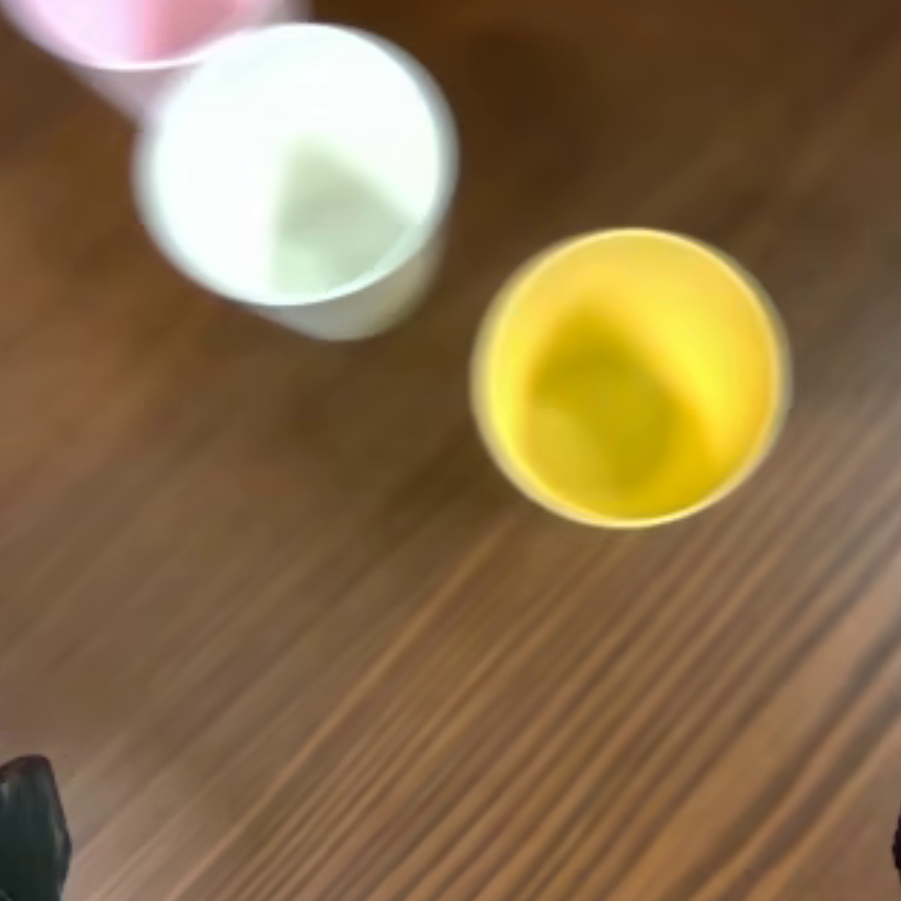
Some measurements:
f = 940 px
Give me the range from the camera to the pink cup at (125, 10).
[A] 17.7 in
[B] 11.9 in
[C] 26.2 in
[B] 11.9 in
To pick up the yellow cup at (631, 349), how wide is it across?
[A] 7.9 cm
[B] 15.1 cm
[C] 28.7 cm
[A] 7.9 cm
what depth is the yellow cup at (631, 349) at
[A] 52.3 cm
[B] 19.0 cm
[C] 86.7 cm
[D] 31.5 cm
[D] 31.5 cm
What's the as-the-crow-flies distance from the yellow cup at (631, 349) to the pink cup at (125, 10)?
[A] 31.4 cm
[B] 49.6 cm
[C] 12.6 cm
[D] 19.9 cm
[D] 19.9 cm
